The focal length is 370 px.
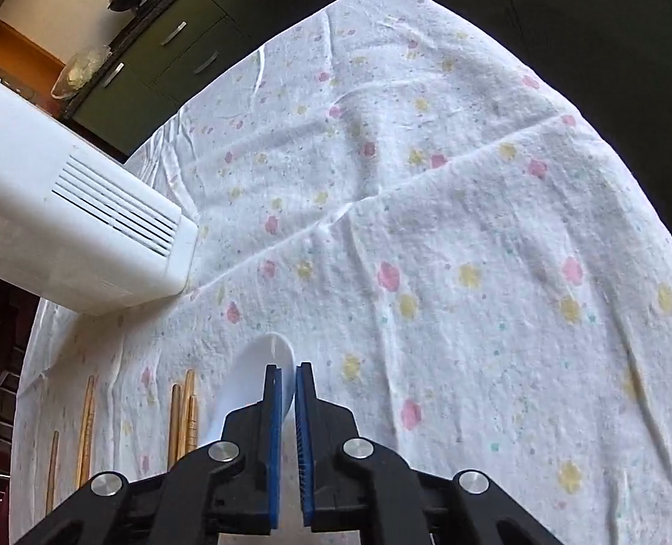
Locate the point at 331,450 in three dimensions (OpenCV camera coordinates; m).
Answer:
(0.000, 0.041, 0.079)

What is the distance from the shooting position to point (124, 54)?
49.03 inches

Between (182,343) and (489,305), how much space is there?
0.149 meters

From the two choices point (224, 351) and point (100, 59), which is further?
point (100, 59)

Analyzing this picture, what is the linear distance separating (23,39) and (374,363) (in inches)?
97.82

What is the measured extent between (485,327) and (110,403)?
0.219m

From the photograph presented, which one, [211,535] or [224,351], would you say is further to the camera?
[224,351]

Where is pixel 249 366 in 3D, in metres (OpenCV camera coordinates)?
(-0.035, 0.039, 0.147)

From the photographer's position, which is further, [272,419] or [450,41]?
[450,41]

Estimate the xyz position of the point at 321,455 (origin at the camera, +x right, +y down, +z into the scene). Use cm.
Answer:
(-0.2, 4.1, 7.7)

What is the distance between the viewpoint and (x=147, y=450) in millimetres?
161

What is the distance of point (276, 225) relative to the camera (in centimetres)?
18.1

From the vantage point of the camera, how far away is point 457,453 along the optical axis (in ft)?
0.315

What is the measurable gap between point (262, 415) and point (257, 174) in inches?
6.23

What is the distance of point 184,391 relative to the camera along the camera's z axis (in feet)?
0.534

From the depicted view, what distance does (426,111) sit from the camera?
161 millimetres

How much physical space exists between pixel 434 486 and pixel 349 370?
61mm

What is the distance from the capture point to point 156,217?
0.189m

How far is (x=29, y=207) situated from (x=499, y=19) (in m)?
0.717

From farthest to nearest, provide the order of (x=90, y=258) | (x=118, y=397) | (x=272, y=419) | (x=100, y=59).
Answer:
(x=100, y=59) → (x=118, y=397) → (x=90, y=258) → (x=272, y=419)

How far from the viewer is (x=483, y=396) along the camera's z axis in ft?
0.328

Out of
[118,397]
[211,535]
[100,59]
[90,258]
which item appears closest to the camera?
[211,535]

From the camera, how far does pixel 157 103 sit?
150.0cm
